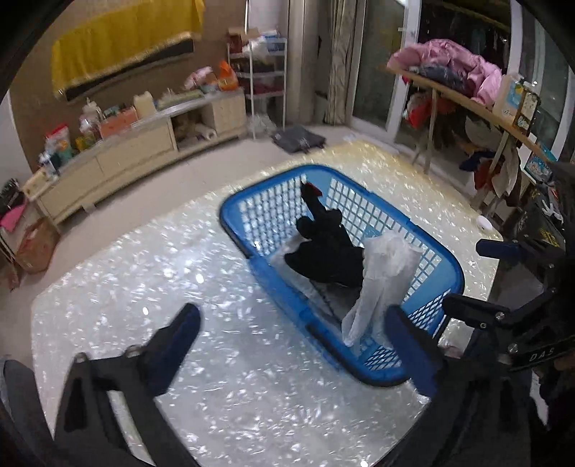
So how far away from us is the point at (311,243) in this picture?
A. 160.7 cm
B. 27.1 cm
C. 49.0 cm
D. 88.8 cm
B.
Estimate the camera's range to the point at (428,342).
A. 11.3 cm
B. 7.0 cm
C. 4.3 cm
B.
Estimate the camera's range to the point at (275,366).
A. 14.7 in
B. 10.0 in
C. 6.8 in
B.
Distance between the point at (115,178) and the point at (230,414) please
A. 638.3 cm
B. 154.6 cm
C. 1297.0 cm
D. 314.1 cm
B.
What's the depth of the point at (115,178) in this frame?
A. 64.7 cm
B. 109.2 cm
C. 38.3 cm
B.
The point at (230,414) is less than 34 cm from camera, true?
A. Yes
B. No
A.
